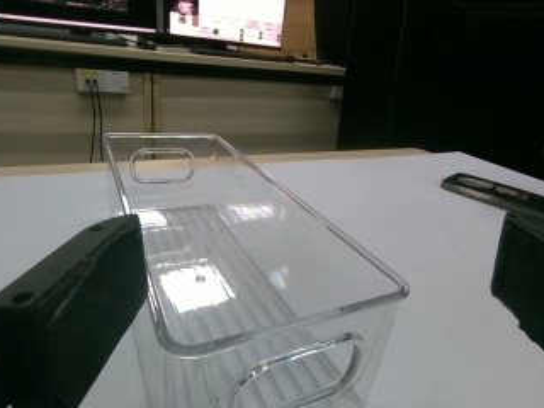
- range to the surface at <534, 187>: 55.9 centimeters
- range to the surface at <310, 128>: 194.9 centimeters
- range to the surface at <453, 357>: 21.9 centimeters
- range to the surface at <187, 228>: 33.0 centimeters
